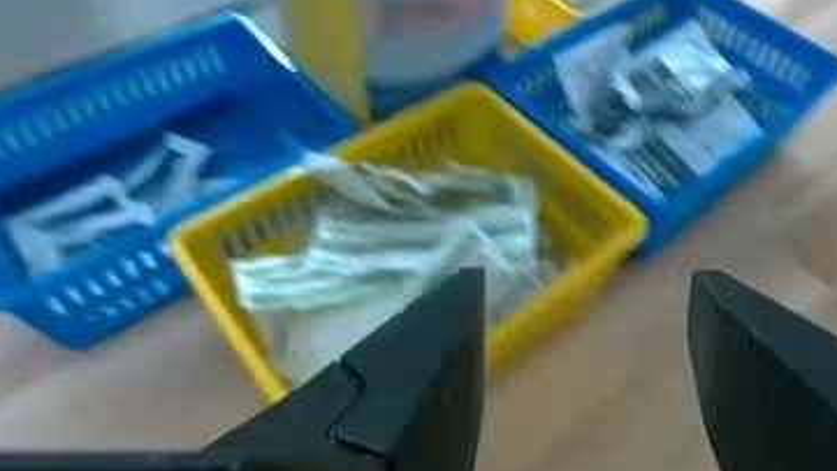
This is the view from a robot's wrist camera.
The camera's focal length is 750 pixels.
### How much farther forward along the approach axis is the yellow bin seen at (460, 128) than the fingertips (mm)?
About 246 mm.

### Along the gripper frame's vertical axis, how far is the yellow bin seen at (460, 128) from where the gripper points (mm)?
43 mm down.

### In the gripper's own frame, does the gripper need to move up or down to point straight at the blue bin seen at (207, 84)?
Down.

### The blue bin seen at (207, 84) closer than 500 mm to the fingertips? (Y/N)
Y.

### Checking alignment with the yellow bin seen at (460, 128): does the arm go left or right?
Left.

